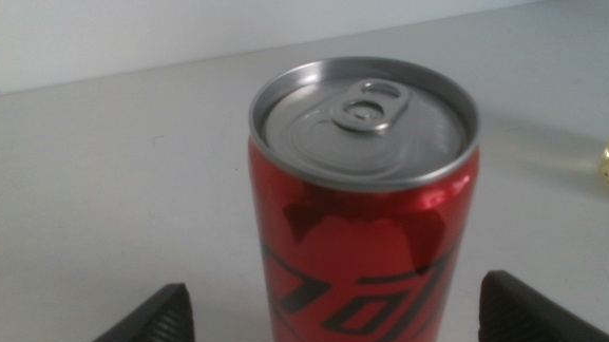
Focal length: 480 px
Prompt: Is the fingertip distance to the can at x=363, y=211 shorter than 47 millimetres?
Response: Yep

